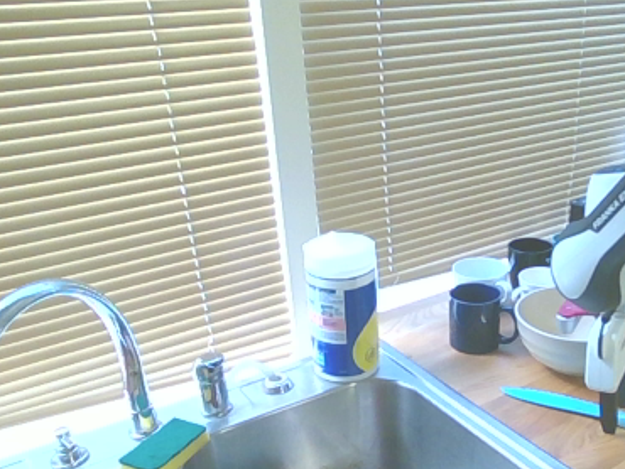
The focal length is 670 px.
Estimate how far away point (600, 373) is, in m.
0.790
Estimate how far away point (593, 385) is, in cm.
80.0
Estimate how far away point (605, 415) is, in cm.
86.6
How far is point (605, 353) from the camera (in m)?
0.781
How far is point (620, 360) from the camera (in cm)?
80.7
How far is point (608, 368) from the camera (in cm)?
78.3
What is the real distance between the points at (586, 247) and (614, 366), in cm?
18.6
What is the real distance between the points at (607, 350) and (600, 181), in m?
0.195
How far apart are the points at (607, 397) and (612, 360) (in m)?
0.090
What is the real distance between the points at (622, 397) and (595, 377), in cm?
17.3
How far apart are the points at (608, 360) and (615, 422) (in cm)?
12.8
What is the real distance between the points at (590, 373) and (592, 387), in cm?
1.8
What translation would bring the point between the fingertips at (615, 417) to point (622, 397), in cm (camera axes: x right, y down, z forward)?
1.8, -2.4, 2.3
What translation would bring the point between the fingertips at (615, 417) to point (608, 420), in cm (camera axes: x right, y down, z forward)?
-2.6, -0.5, -4.5
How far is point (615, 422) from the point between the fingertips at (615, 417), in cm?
5.3
